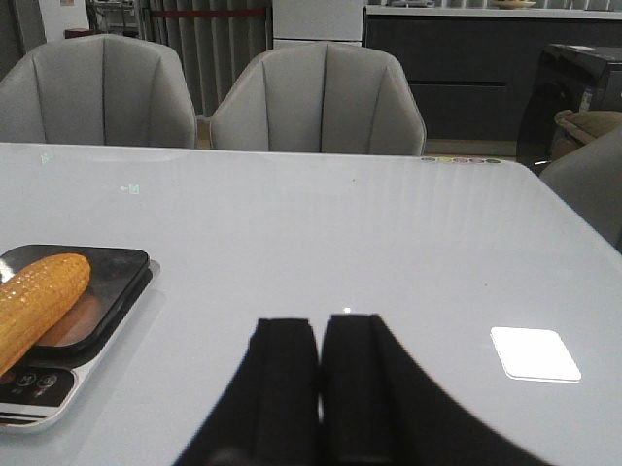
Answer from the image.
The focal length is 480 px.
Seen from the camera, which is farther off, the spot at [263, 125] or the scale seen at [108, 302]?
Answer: Farther: the spot at [263, 125]
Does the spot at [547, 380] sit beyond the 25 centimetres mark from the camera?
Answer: yes
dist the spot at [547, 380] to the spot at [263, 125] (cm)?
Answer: Just about 88.9 centimetres.
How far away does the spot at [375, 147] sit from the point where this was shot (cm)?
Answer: Its depth is about 109.4 centimetres.
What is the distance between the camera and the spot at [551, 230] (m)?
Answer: 0.602 metres or so.
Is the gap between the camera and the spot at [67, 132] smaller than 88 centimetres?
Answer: no
